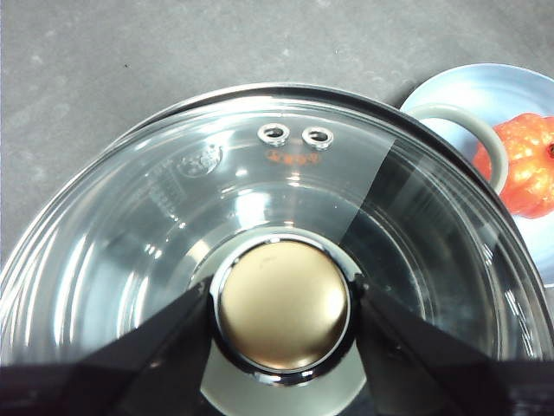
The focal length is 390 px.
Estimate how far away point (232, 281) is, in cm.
11.0
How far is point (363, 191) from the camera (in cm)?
16.9
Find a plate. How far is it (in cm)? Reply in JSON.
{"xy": [497, 91], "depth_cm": 36.9}
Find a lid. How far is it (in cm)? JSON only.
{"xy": [234, 168], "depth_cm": 16.6}
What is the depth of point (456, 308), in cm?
15.7
